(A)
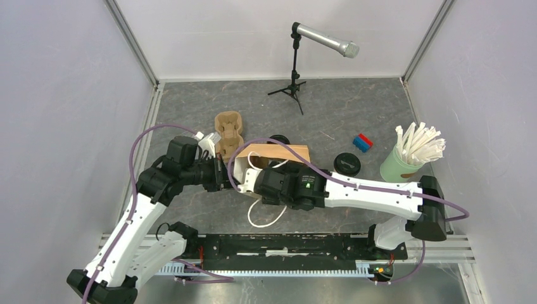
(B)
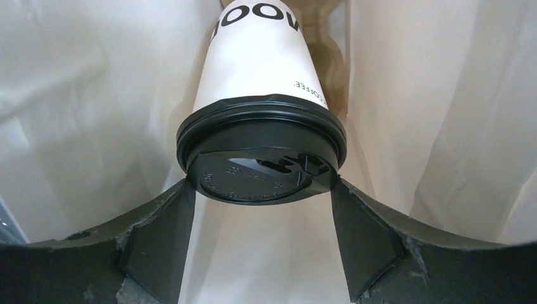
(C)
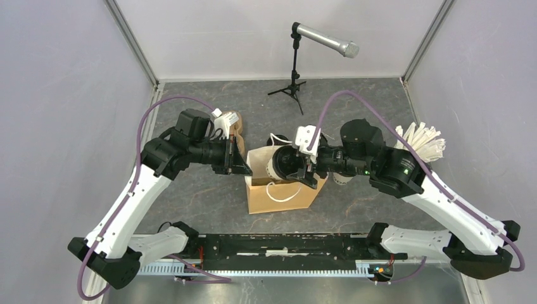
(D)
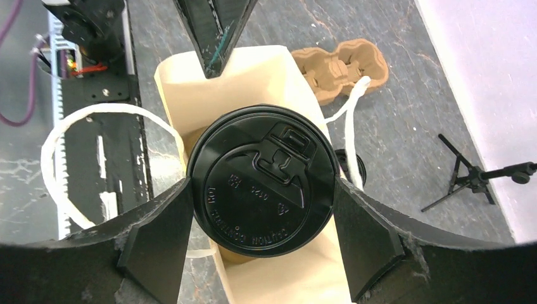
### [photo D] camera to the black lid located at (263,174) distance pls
14.9 cm

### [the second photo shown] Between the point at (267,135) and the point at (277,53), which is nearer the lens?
the point at (267,135)

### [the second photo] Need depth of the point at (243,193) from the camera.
14.5 cm

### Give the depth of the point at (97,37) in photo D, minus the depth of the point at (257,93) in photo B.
27.6 cm

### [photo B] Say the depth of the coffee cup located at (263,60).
13.6 cm

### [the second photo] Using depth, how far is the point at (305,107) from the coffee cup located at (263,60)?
3.8 cm

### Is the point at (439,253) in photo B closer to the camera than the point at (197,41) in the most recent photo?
yes

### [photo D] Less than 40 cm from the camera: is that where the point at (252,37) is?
no

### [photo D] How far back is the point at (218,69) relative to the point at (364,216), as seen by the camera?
11.8 cm

